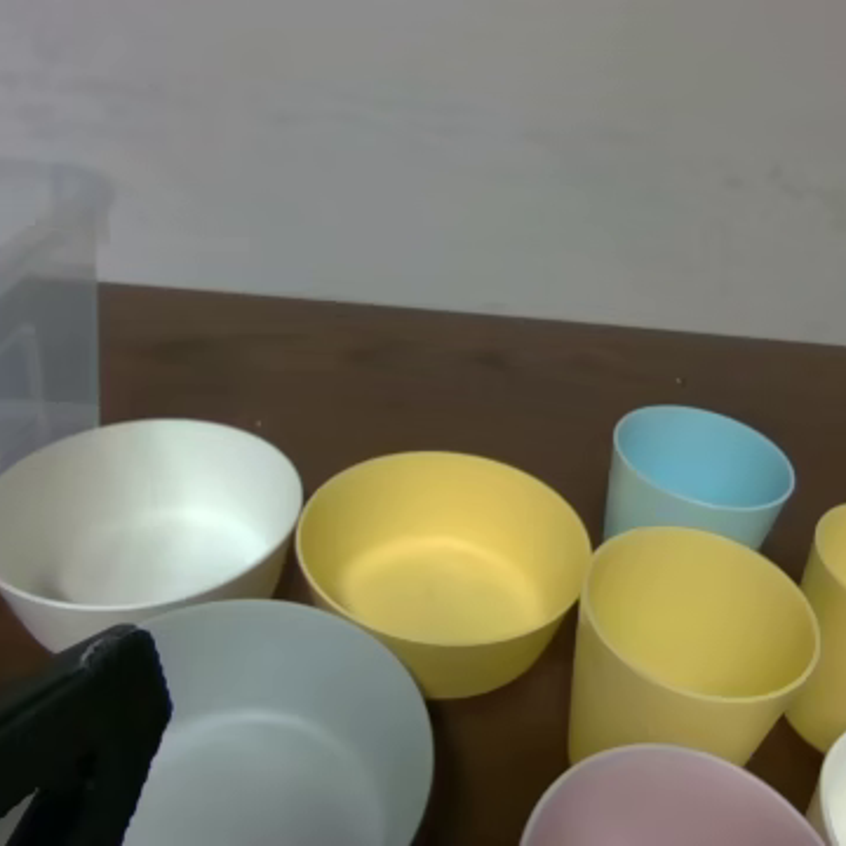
Q: Of the yellow bowl at (442, 544) and the yellow cup at (699, 638), which is closer to the fingertips on the gripper?
A: yellow cup
Q: Which side of the blue cup at (703, 473) are the jaws on in the picture, left or right?
A: left
Q: On screen, is the yellow cup at (699, 638) positioned down or up compared with the blue cup at (703, 473)?
A: down
